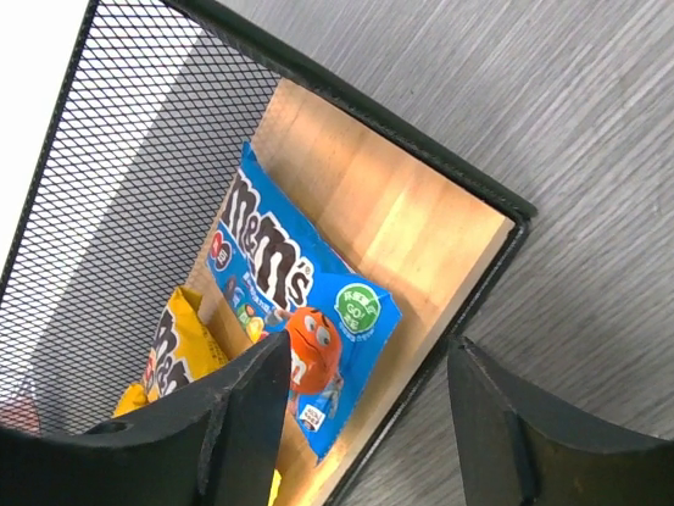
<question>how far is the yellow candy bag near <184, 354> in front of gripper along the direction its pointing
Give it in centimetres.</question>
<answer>~3.3 centimetres</answer>
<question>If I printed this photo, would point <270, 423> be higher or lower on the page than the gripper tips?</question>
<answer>Lower</answer>
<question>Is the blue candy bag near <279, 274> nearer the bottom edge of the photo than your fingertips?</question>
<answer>No</answer>
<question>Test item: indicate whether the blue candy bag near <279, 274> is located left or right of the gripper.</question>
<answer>Left</answer>
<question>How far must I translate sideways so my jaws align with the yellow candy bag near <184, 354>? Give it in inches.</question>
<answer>Left 3.3 inches</answer>
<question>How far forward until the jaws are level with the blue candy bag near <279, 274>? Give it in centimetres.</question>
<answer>~4.0 centimetres</answer>
